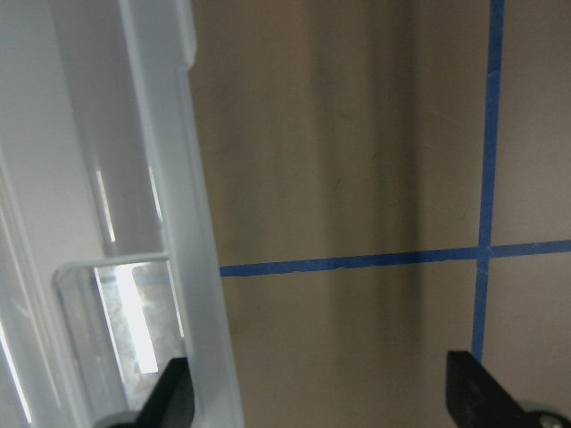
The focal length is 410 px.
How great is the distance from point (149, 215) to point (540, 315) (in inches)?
13.01

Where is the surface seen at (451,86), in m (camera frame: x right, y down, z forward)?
(0.117, -0.092, 0.297)

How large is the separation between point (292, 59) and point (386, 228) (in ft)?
0.475

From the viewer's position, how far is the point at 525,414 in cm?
10.9

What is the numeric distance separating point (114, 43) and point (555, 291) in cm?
39.0

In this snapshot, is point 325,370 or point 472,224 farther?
point 325,370

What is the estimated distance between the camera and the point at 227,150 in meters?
0.304

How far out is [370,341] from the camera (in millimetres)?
350

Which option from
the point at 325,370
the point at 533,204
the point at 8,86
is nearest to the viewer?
the point at 8,86

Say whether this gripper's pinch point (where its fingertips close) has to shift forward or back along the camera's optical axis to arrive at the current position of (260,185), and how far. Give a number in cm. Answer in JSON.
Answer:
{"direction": "forward", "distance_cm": 15.1}

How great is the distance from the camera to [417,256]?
1.086 ft

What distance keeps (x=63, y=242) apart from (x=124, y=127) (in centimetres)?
9.8

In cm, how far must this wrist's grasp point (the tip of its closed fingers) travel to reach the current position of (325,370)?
21.1

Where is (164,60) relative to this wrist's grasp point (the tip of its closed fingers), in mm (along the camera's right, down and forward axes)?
(-64, -124, 18)

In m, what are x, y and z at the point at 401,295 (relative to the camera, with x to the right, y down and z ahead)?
(0.093, 0.067, 0.340)

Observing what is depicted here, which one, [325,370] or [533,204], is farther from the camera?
[325,370]

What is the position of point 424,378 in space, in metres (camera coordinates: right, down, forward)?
(0.119, 0.144, 0.361)

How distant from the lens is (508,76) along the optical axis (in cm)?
29.6

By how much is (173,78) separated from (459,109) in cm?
20.8

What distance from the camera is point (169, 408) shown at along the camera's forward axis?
11.4 cm

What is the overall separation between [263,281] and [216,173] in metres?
0.094

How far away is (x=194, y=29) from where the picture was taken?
0.281m

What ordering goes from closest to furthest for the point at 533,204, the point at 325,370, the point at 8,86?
the point at 8,86 < the point at 533,204 < the point at 325,370

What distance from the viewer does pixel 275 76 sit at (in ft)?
0.957

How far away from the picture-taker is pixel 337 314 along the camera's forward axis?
1.122 feet

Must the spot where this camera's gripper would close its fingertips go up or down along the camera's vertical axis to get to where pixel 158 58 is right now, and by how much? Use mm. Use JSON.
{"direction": "up", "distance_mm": 123}

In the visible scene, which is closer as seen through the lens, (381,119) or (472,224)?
(381,119)
